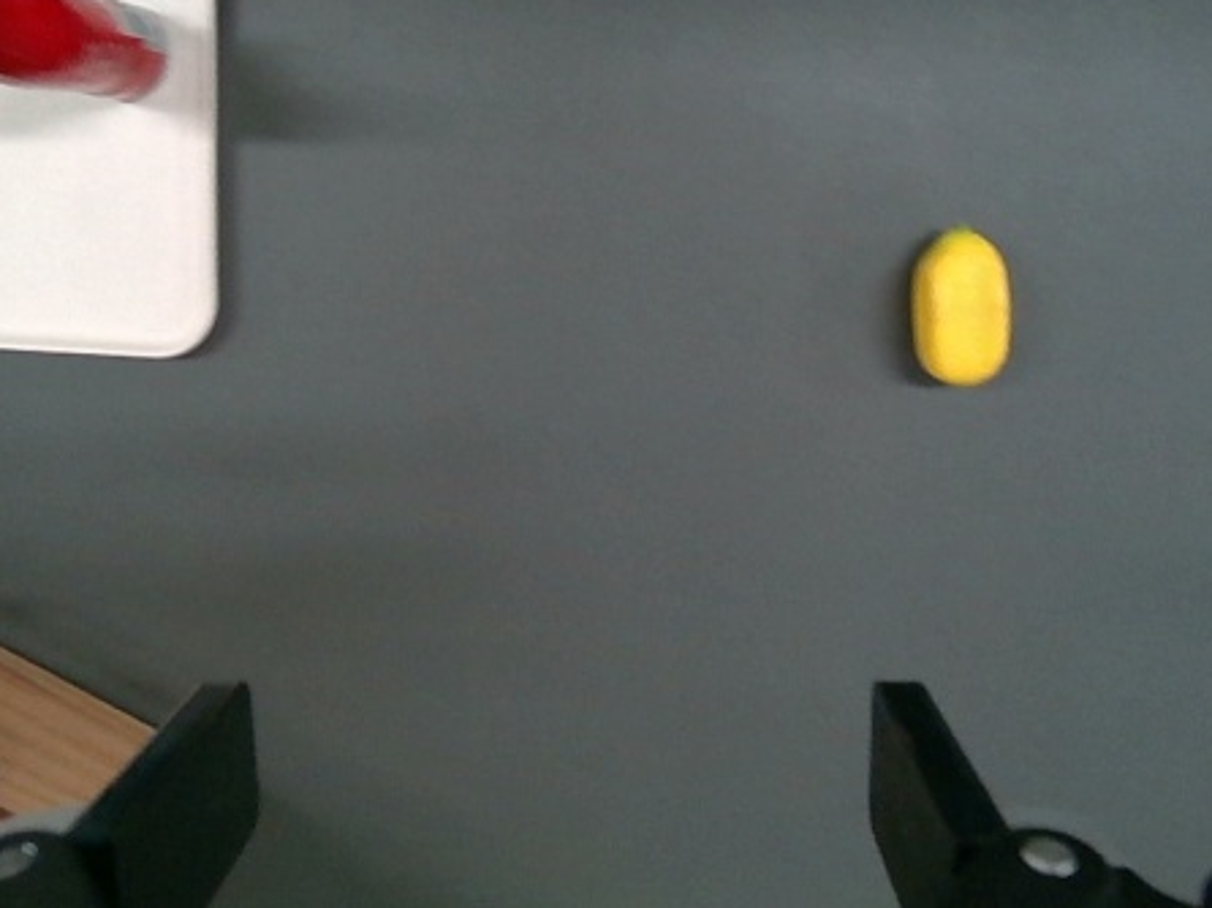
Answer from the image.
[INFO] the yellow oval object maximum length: 3.3 inches
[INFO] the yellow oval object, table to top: 1.9 inches
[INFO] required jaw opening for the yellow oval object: 1.9 inches
